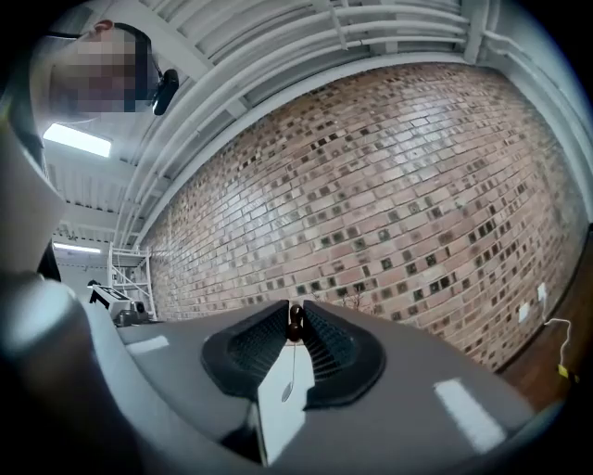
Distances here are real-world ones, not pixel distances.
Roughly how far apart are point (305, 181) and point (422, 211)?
0.588m

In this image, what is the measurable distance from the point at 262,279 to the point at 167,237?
148.7 centimetres

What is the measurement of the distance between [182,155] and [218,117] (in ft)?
2.223

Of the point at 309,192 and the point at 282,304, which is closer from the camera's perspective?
the point at 282,304

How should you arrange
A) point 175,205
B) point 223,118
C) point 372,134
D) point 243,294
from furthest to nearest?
point 175,205
point 223,118
point 243,294
point 372,134

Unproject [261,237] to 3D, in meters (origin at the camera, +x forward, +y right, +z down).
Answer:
(0.781, -0.204, 0.023)

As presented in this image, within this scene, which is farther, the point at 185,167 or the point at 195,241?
the point at 185,167

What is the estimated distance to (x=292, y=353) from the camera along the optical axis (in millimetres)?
550

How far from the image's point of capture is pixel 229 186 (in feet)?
3.139

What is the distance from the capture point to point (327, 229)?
2.135 ft

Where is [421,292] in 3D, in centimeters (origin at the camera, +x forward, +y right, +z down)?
(45.6, 52.4, 25.0)

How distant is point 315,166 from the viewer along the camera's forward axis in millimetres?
719

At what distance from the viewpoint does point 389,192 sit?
1.846ft

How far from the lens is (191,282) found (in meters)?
1.003

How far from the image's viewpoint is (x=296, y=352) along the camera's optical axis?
0.559 metres

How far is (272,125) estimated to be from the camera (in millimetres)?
901

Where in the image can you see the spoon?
(286, 390)

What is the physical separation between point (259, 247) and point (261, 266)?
0.361 feet
